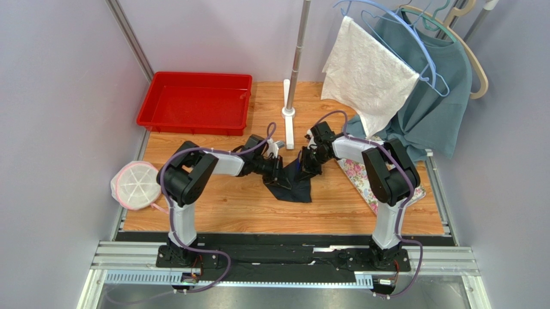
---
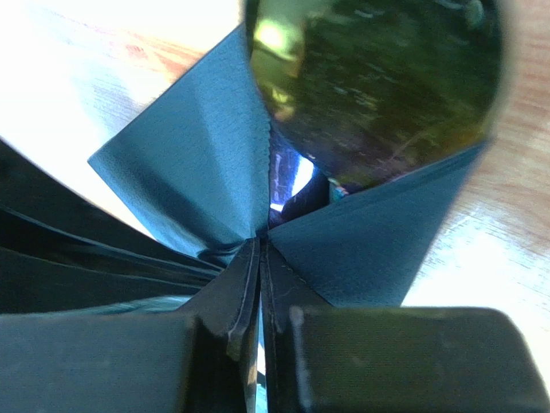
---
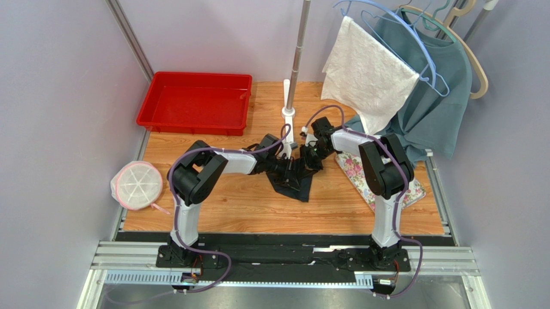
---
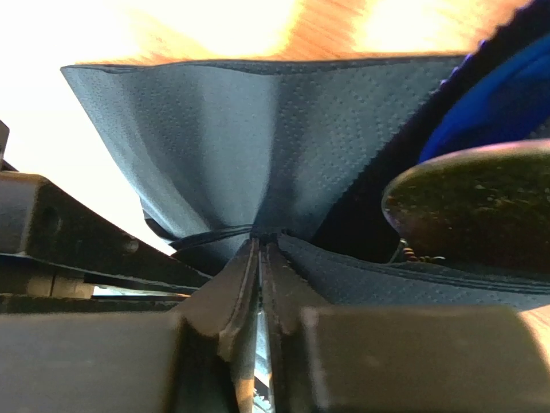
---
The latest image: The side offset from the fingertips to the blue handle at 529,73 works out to 0.05 m to the right.
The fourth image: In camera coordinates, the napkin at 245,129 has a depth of 0.11 m.
